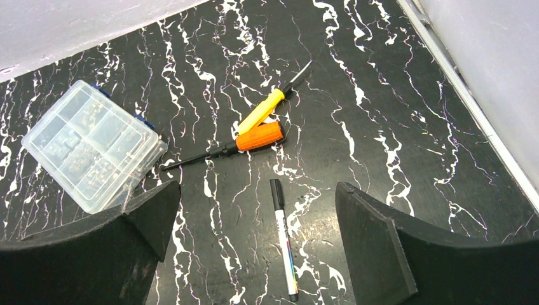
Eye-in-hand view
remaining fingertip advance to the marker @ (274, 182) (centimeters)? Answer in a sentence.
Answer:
Along where the gripper points, the separation between its tips and the marker @ (274, 182) is 11.3 cm.
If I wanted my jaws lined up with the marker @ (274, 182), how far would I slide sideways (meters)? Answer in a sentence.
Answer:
Lining my fingers up with the marker @ (274, 182) takes a sideways move of 0.015 m right.
